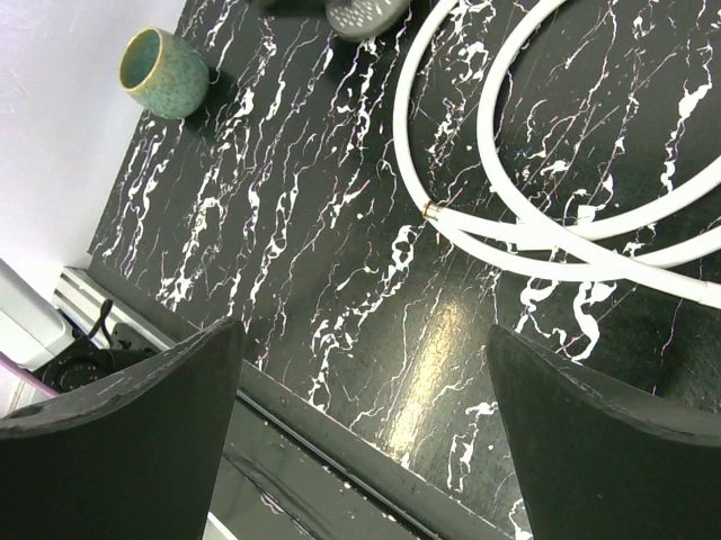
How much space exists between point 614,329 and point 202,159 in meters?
0.535

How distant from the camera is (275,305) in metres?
0.491

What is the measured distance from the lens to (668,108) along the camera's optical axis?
33.2 centimetres

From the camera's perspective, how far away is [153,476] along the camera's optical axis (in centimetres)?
9.4

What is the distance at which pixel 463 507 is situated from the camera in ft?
1.175

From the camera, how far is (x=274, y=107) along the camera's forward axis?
0.552m

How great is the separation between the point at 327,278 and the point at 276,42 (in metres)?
0.337

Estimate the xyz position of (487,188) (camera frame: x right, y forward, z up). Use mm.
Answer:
(109, 393, 77)

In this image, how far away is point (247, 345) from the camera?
19.76 inches

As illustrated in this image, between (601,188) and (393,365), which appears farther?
(393,365)

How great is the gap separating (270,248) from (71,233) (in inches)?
17.14

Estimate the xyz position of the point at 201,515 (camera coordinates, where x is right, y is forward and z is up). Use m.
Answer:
(-0.044, 0.118, -0.065)

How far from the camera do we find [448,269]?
39.8 cm

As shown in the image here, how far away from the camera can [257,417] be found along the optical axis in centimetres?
47.4

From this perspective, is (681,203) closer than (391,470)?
Yes

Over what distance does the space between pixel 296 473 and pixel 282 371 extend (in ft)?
0.334

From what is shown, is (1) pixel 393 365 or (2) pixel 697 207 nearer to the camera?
(2) pixel 697 207
